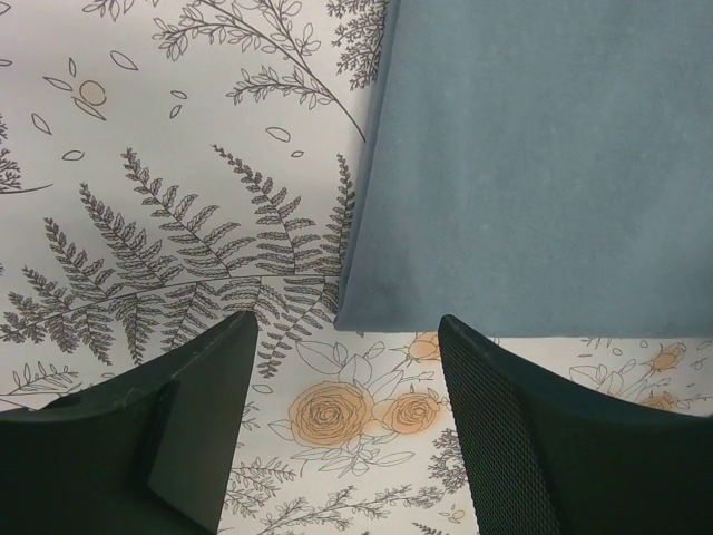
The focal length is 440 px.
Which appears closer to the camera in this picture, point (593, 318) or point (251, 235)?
point (251, 235)

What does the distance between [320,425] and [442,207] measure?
0.12m

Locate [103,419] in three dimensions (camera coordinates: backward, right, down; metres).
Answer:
(-0.061, -0.035, 0.021)

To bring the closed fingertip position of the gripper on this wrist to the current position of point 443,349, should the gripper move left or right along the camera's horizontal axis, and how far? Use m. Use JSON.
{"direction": "right", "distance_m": 0.032}

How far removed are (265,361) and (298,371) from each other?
1.5 centimetres

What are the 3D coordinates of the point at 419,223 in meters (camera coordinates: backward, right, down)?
(-0.172, 0.028, -0.019)

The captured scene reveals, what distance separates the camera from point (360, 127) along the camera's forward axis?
0.15 meters

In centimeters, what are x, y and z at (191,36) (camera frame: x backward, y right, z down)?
(-13.4, -4.8, -7.3)

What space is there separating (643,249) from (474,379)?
136 millimetres

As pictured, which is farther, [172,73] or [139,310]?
[139,310]

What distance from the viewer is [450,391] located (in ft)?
0.43

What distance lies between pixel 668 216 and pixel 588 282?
0.04 meters

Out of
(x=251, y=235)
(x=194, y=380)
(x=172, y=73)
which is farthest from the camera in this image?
(x=251, y=235)

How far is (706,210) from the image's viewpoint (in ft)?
0.63

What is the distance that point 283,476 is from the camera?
0.713 feet

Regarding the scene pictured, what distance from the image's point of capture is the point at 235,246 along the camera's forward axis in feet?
0.54

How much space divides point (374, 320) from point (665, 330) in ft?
0.47

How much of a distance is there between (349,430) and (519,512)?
14.1 cm

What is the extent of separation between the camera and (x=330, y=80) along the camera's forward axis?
146mm

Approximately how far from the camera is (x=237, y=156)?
15.1 cm

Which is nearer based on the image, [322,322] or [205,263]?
[205,263]

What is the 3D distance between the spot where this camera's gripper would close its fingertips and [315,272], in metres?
0.03

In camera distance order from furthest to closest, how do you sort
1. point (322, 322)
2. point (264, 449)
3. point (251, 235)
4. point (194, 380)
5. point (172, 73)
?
1. point (264, 449)
2. point (322, 322)
3. point (251, 235)
4. point (172, 73)
5. point (194, 380)

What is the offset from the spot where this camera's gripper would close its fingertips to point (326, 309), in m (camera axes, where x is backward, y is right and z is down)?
(-0.033, -0.007, -0.002)

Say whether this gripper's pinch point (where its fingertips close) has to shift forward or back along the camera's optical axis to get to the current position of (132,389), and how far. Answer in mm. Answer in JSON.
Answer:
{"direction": "back", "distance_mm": 68}

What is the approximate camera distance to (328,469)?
221mm

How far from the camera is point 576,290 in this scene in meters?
0.19
